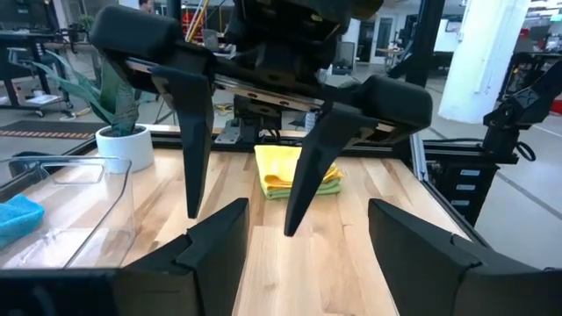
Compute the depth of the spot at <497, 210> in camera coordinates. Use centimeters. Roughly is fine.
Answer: The spot at <497, 210> sits about 198 cm away.
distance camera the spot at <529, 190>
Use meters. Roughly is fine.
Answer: Somewhere near 2.27 m.
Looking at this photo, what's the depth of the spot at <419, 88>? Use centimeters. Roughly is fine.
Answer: Roughly 16 cm from the viewpoint.
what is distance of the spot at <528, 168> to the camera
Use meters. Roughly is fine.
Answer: Close to 2.66 m.
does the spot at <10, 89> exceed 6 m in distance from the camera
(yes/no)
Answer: No
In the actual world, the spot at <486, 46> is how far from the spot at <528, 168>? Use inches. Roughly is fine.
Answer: Around 62 in, point to point.
